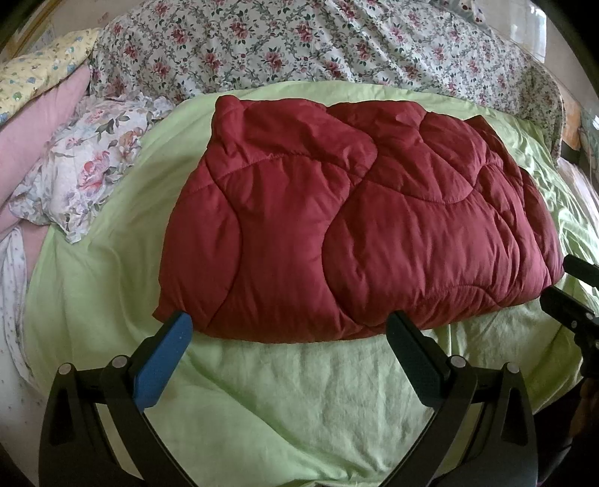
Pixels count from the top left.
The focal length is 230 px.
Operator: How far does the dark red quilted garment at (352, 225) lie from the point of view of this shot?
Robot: approx. 0.168 metres
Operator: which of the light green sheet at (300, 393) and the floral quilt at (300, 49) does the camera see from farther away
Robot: the floral quilt
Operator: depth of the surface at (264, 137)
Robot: approx. 0.234 metres
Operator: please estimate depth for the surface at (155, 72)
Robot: approx. 0.390 metres
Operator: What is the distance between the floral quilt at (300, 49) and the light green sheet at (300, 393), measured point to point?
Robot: approx. 0.627 metres
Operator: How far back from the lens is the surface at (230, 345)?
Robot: approx. 0.209 metres
